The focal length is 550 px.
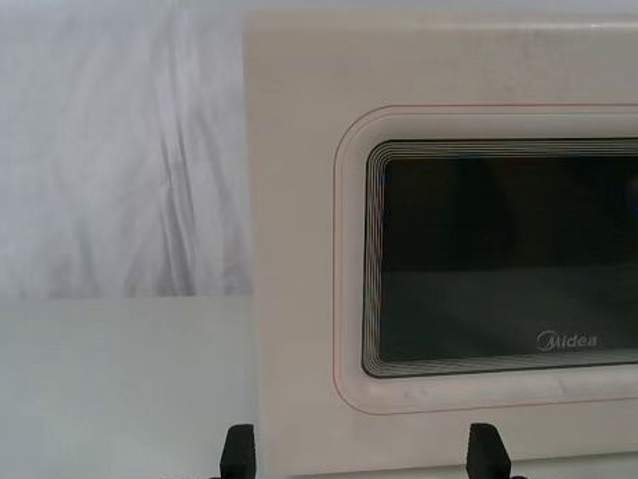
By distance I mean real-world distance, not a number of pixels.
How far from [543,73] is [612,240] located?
0.10 m

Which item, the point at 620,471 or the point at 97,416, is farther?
the point at 97,416

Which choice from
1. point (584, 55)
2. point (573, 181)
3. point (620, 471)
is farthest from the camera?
point (620, 471)

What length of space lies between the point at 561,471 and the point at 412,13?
267 millimetres

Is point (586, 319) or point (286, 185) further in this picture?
point (586, 319)

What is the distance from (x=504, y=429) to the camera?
29.9cm

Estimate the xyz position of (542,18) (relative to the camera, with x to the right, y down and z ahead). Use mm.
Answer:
(94, -93, 230)

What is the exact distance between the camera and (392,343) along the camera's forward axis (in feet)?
0.92

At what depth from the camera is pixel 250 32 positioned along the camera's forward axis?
0.22m

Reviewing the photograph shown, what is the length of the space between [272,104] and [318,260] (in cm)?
7.3

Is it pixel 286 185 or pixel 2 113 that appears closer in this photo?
pixel 286 185

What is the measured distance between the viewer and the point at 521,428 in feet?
0.98

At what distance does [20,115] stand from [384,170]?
1.603 ft

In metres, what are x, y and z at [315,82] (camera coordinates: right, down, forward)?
(-0.001, -0.064, 0.225)

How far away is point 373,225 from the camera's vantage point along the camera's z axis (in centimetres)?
25.5

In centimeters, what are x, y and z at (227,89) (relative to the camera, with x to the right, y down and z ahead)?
(-9.6, -15.7, 57.9)

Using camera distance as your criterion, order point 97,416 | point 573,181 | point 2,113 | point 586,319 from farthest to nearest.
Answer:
point 2,113
point 97,416
point 586,319
point 573,181

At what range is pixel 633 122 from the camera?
24.6 cm

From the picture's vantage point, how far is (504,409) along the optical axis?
29.4cm

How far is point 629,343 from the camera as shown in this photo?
0.30m

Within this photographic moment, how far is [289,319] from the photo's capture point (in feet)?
0.87

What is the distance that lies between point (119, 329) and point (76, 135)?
222 mm

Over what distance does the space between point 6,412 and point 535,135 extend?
39.1cm
